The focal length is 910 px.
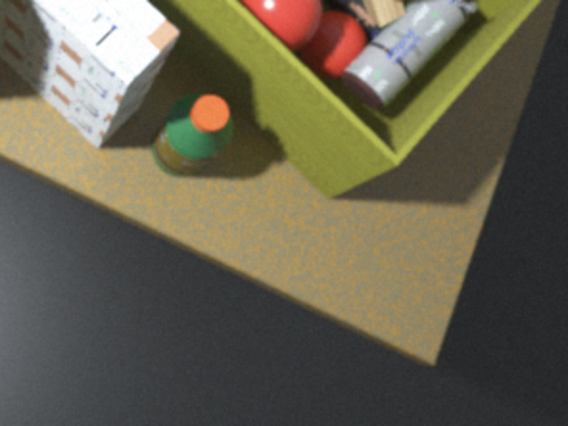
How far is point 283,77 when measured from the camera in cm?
79.7

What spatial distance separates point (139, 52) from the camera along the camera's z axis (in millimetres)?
674

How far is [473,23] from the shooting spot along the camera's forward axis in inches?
39.15

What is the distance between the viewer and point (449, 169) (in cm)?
98.7

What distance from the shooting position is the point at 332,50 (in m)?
0.896

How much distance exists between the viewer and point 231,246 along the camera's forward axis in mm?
901
